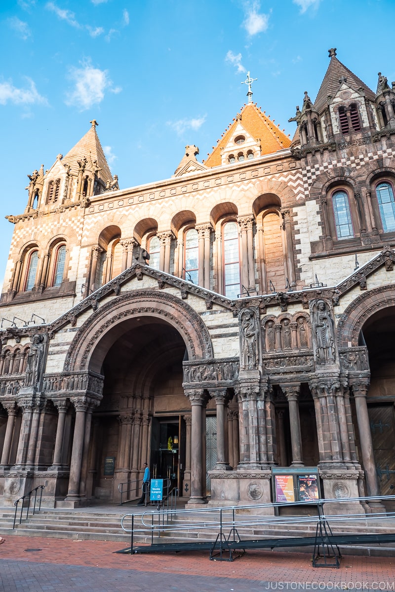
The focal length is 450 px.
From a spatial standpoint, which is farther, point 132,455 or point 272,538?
point 132,455

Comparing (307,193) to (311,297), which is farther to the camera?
(307,193)

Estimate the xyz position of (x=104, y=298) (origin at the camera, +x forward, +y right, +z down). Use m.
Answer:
(20.95, -4.35, 0.13)

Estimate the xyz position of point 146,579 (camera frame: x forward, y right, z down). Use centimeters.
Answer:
(898, -102, 570)

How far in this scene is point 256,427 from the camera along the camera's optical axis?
1641cm

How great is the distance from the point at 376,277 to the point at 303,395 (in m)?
6.16

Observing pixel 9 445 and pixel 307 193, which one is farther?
pixel 307 193

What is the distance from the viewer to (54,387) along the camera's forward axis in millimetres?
20328

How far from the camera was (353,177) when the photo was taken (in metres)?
23.8

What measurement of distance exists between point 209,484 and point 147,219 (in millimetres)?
15908

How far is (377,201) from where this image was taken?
2319 cm

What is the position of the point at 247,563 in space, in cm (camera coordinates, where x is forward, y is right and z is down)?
(1075, 120, 642)

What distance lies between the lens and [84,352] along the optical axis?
2034 centimetres

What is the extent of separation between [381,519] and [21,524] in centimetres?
1193

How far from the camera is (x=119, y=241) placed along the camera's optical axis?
1142 inches

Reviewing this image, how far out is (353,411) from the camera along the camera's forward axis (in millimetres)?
19016

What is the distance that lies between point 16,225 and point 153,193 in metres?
10.6

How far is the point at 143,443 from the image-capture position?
893 inches

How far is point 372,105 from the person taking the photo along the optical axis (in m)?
25.7

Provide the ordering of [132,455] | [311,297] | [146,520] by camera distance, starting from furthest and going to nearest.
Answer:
[132,455]
[311,297]
[146,520]

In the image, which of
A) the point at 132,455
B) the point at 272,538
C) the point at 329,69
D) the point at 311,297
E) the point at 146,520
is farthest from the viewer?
the point at 329,69

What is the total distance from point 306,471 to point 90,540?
723cm

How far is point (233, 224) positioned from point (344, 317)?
11.9 meters
